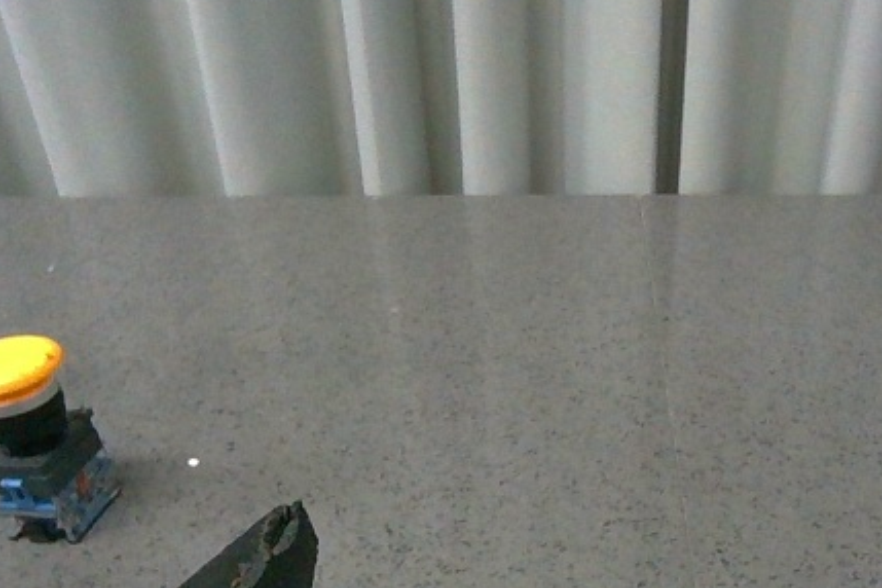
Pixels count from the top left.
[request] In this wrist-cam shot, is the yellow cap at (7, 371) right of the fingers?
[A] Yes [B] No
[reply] [B]
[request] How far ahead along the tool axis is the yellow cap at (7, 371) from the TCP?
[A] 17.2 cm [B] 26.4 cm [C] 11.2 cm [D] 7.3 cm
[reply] [A]
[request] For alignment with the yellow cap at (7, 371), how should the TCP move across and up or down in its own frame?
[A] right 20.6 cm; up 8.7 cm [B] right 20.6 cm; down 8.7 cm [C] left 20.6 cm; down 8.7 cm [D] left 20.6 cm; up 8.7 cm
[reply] [C]
